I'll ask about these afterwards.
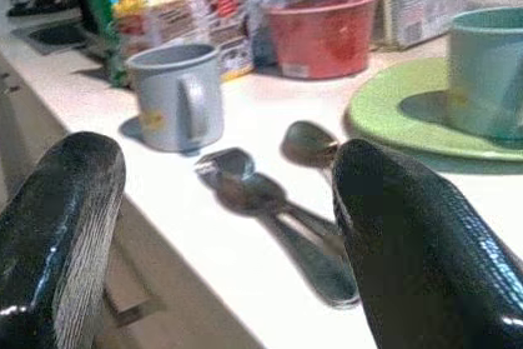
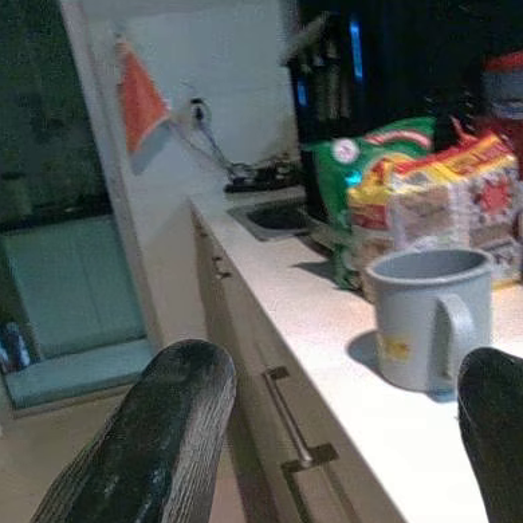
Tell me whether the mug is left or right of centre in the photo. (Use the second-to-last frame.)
Left.
